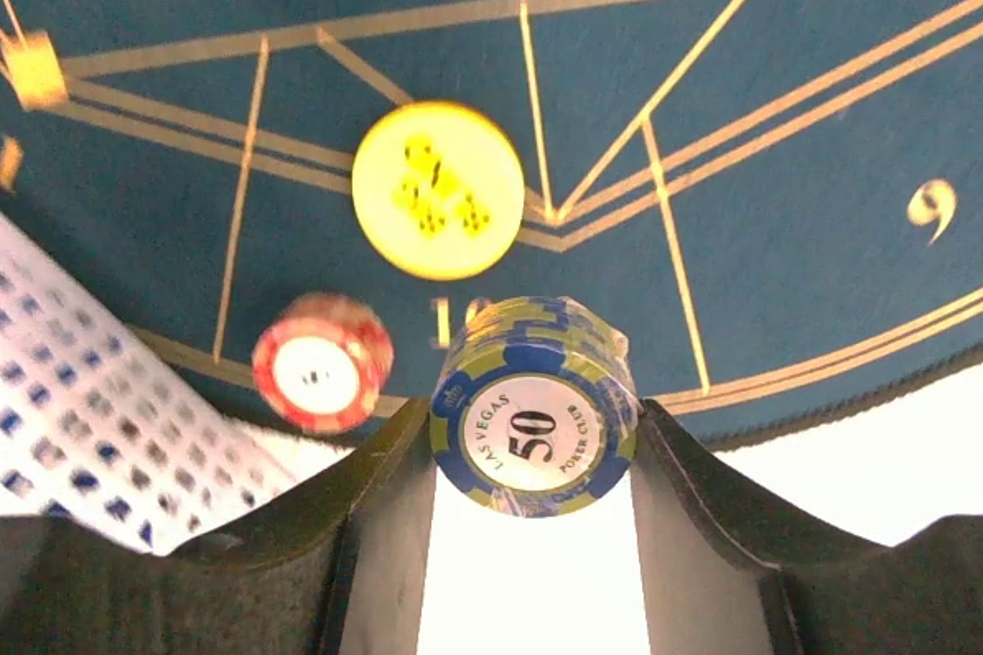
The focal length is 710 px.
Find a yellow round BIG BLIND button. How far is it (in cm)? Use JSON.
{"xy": [437, 168], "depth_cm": 20.4}
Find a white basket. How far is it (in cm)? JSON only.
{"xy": [35, 412], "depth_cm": 18.1}
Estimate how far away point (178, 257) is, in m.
0.23
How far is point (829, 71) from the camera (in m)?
0.19
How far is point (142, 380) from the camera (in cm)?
22.2
